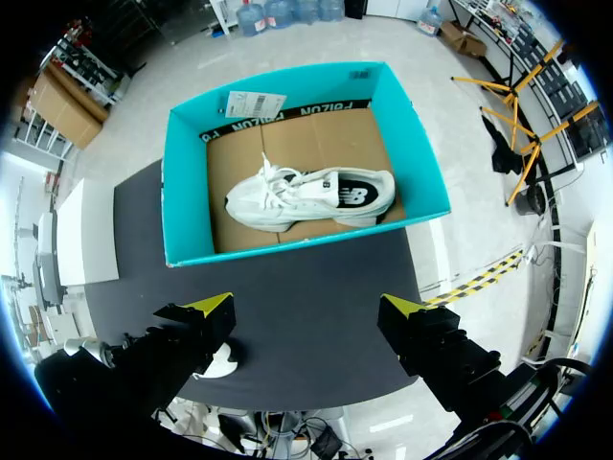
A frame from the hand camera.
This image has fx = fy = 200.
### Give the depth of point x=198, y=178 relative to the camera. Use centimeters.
36.3 centimeters.

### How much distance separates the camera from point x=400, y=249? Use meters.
0.369 meters.

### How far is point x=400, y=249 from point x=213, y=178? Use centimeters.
42.0 centimeters.

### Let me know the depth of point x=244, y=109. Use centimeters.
33.9 centimeters.

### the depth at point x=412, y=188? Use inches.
12.4 inches.

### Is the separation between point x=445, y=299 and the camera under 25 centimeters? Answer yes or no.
No.

